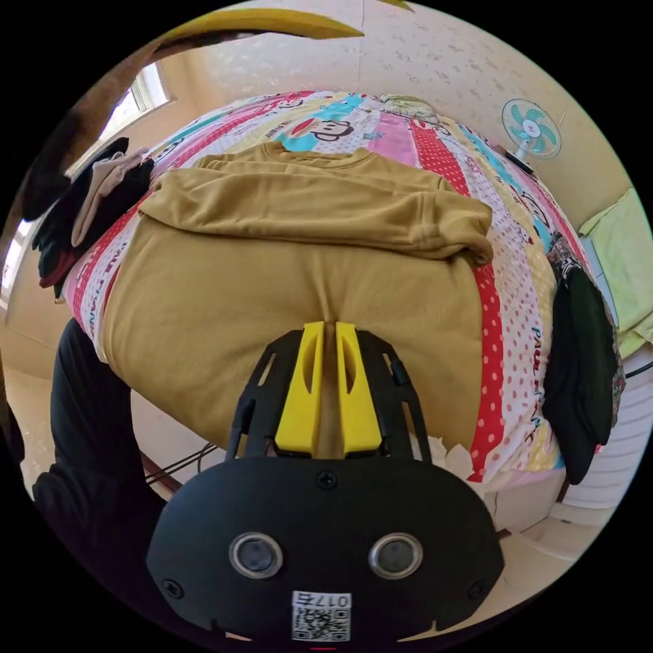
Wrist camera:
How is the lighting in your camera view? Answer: Bright, indoor daylight
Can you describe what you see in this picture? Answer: A black gripper with yellow fingers is in front of a mustard-brown long-sleeved top laid on a bed with a colourful patterned cover, with other clothes at the sides and a fan in the background.
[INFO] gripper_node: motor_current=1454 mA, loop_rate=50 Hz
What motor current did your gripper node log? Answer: The logged motor current was 1454 mA.
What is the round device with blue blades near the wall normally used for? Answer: It is a fan, used for moving air to cool people or a room.
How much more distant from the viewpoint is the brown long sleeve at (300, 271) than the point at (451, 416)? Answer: ~4.9 centimetres
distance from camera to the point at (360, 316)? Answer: ~16.8 centimetres
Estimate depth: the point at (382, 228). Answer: ~18.6 centimetres
